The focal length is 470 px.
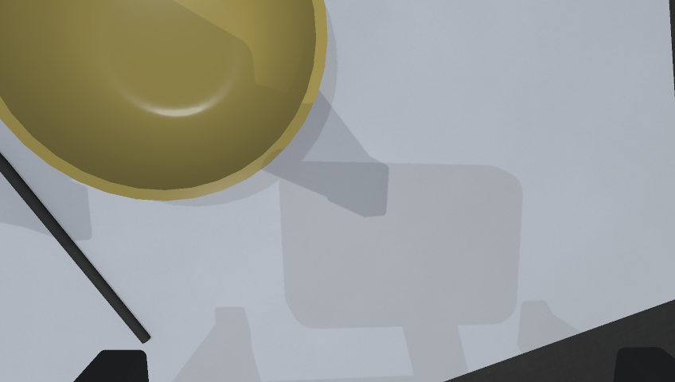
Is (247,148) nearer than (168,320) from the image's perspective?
Yes

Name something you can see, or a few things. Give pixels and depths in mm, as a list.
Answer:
- bowl (159, 87): 136 mm

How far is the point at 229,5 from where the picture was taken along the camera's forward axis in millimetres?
134

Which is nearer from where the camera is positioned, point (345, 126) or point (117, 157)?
point (117, 157)

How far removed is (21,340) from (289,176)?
103 millimetres

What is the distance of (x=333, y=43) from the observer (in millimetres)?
145

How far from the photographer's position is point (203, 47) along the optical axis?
0.135m

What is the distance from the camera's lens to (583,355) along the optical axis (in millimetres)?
192

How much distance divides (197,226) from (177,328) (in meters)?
0.038

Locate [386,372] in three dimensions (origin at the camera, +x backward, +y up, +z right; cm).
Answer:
(-17.9, -7.0, 1.9)

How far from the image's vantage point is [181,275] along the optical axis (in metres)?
0.156

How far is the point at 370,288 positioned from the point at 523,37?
0.329 ft

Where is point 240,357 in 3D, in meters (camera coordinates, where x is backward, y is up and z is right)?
(-0.167, -0.060, -0.035)

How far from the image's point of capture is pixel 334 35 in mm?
144

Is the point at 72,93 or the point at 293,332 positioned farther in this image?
the point at 293,332

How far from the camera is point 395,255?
0.167m

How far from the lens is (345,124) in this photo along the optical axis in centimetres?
15.2

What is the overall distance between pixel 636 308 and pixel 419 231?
0.102 meters
